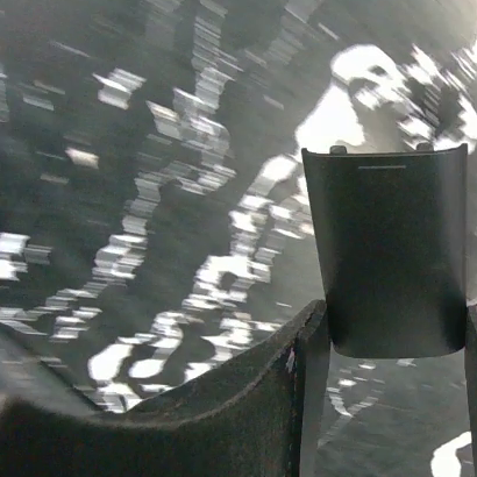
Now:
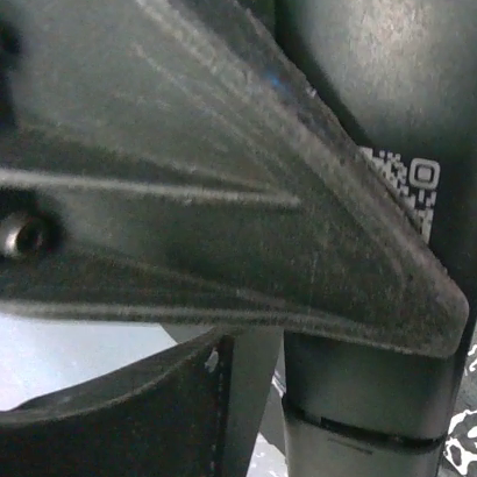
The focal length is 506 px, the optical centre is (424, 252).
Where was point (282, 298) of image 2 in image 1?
moved
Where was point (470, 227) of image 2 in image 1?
moved
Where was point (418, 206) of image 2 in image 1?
moved
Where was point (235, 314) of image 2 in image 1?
moved
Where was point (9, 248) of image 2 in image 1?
out of view
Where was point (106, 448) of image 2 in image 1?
on the gripper
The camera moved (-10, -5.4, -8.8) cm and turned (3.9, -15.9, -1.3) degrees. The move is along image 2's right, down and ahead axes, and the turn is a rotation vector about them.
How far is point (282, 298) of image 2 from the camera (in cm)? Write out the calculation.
Match in image 1: it moved, so can't triangulate
Depth by eye ≈ 8.3 cm
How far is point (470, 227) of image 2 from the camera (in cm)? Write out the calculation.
Match in image 1: it moved, so can't triangulate
Depth by eye ≈ 8.1 cm
